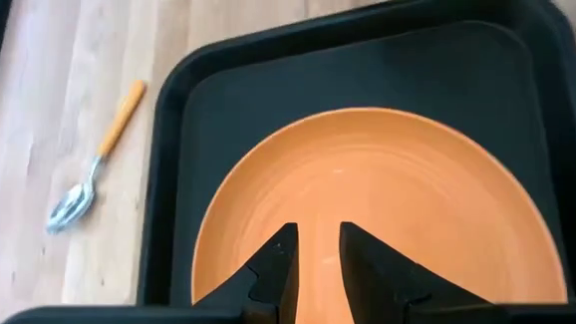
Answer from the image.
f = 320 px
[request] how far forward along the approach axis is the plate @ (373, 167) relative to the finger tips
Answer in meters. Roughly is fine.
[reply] 0.15m.
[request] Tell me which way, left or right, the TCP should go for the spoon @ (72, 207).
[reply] Confirmed: left.
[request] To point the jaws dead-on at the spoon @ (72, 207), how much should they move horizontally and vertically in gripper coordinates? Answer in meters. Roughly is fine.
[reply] Move 0.25m left and 0.09m down.
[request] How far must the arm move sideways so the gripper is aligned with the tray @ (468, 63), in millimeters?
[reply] About 134mm right, I think.
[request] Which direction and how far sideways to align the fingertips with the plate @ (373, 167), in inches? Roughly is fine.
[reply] 2in right, roughly.
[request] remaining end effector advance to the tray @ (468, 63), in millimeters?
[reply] 181mm more.
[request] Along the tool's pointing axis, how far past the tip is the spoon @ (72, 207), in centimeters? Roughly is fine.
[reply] Around 22cm forward.
